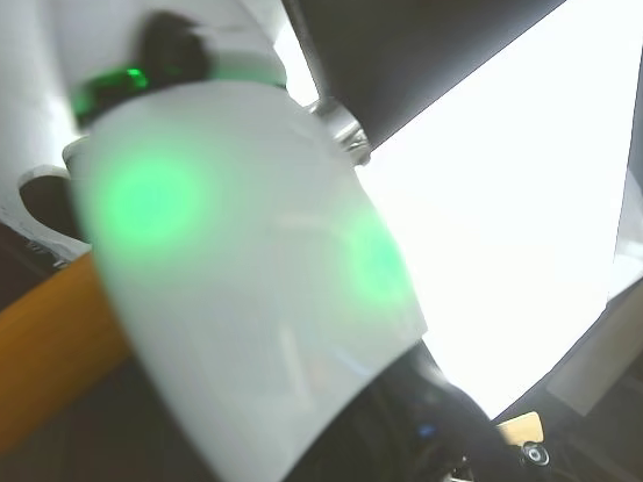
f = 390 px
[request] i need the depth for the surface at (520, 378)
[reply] The depth is 0.622m.
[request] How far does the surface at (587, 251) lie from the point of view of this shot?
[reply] That's 0.545m.
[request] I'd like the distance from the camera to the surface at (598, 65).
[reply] I'd say 0.375m.
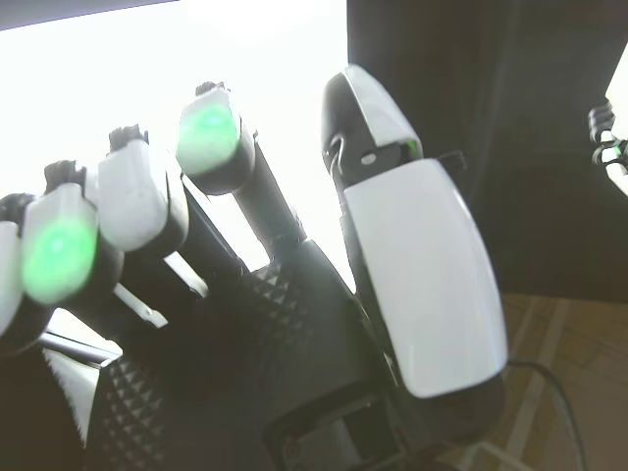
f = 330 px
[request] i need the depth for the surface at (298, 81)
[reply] The depth is 0.448m.
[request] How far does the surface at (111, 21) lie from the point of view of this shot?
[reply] That's 0.288m.
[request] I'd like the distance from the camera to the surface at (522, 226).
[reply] I'd say 0.923m.
